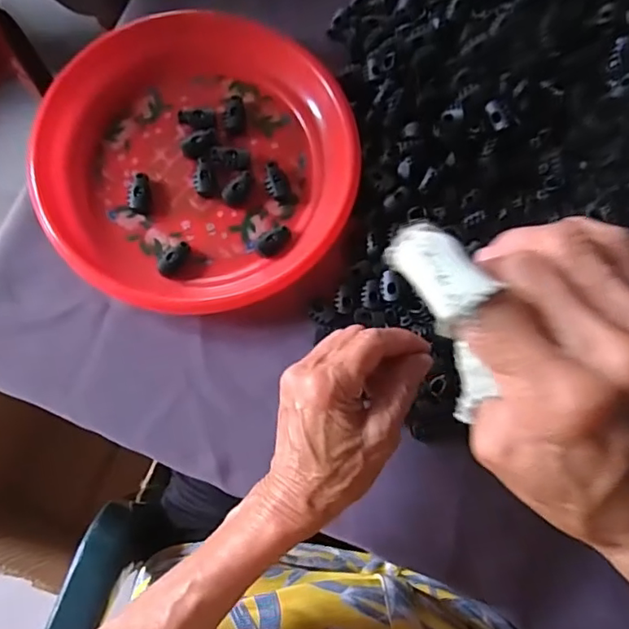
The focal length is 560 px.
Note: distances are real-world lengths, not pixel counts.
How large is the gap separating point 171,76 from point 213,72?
0.110 ft

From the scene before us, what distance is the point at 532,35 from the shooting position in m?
0.432

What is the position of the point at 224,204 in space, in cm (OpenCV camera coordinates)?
(-6.8, -8.1, 42.6)

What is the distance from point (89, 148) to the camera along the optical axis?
427 mm

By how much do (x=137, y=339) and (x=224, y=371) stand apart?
0.067 m

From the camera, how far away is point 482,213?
423 millimetres

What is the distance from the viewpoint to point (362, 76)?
437 mm

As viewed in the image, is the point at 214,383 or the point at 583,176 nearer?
the point at 214,383

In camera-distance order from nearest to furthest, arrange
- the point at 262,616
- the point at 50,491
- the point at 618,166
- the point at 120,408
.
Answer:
1. the point at 262,616
2. the point at 120,408
3. the point at 618,166
4. the point at 50,491

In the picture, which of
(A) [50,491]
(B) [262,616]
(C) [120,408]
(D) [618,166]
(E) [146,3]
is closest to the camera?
(B) [262,616]

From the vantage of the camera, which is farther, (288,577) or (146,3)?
(146,3)

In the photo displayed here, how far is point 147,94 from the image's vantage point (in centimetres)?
45.0

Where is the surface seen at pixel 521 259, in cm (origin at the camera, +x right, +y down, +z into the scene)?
(6.9, -1.8, 19.6)

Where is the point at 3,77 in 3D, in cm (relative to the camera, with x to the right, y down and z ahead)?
(-38.8, -29.2, 70.6)

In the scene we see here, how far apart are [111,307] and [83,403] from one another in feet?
0.240

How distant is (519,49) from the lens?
0.433 m

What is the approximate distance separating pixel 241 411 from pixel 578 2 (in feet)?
1.244

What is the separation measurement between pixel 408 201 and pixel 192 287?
0.168m

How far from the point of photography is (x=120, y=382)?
15.13 inches

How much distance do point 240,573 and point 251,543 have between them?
1.7 cm

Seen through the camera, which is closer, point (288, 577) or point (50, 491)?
point (288, 577)

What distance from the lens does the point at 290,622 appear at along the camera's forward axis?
0.334 metres

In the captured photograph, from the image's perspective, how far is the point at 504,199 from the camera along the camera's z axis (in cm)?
43.9
